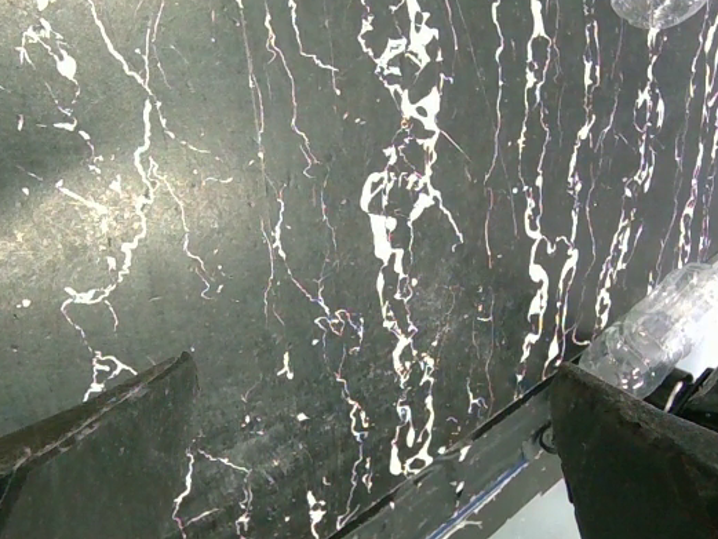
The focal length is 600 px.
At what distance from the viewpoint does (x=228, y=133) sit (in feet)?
0.792

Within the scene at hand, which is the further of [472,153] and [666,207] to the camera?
[666,207]

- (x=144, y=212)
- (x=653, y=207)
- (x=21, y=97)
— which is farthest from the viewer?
(x=653, y=207)

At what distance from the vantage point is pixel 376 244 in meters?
0.314

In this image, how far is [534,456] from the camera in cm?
51.7

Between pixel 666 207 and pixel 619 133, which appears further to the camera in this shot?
pixel 666 207

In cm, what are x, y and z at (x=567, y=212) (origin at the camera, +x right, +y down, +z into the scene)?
(15.3, -4.1, 43.3)

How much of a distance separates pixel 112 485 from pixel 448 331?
29.3cm

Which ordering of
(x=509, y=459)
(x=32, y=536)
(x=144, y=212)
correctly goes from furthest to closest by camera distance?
(x=509, y=459) → (x=144, y=212) → (x=32, y=536)

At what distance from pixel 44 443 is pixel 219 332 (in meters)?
0.177

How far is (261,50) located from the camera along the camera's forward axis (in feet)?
0.789

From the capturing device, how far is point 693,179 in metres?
0.575

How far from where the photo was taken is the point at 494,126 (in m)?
0.350

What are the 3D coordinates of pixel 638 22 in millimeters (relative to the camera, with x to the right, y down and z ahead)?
(179, -158, 378)

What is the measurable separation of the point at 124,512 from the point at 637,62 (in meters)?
0.456

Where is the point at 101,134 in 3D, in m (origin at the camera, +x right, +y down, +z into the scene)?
(-0.089, -0.047, 0.210)

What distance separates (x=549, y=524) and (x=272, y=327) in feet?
1.487

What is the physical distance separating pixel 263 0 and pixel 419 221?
0.142 m

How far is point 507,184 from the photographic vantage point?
375 mm

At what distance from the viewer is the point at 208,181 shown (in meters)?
0.242

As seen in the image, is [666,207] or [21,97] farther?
[666,207]

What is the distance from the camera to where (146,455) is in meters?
0.117

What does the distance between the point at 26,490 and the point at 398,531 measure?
1.220 feet
